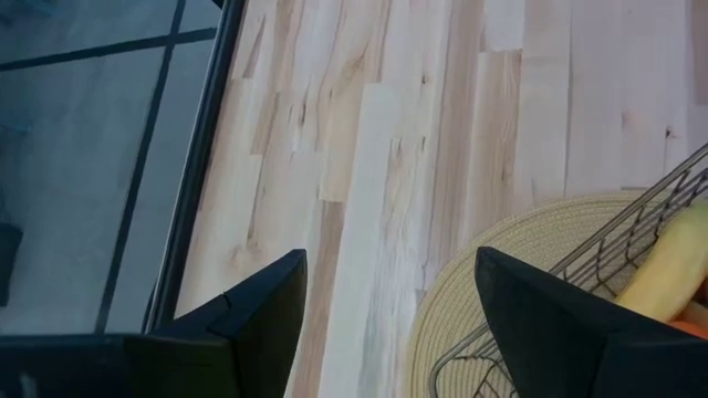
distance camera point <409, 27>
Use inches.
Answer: 17.1in
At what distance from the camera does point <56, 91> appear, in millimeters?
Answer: 2467mm
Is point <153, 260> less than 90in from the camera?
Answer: yep
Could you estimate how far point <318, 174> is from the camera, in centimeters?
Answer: 43.8cm
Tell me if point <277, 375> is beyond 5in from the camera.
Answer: nope
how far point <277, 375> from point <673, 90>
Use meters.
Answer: 0.403m
